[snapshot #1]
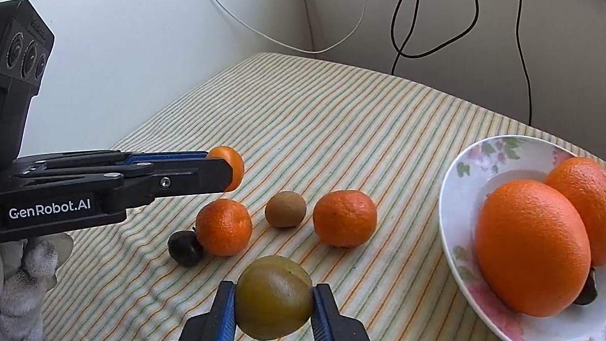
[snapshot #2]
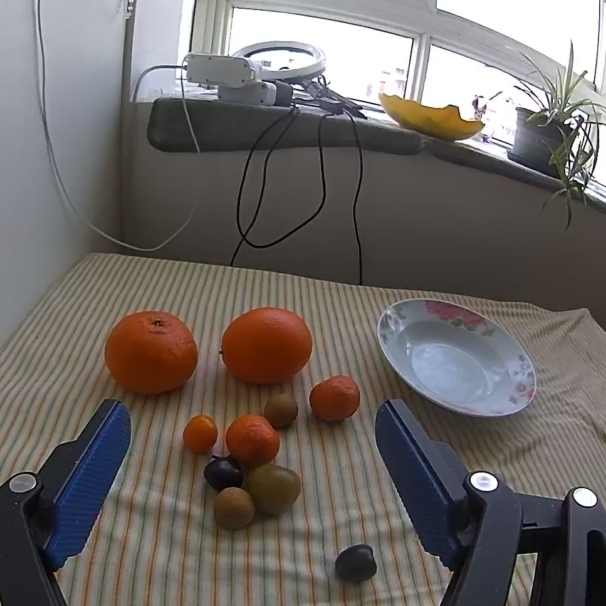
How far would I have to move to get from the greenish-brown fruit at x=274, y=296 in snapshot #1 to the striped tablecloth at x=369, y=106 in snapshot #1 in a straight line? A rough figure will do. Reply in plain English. It's about 244 millimetres.
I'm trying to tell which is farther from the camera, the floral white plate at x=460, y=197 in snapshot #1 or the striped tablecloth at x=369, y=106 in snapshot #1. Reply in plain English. The striped tablecloth is further.
